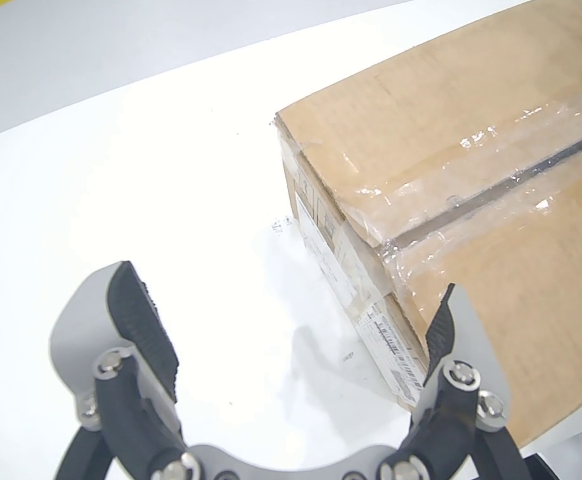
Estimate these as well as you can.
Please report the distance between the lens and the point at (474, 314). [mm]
About 102 mm
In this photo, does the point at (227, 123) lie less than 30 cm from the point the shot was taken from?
No
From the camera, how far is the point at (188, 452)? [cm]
About 5.9 cm
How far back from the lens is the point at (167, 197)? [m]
About 0.384 m
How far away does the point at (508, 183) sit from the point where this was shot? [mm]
About 180 mm
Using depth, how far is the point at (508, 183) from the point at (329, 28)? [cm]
About 39.3 cm
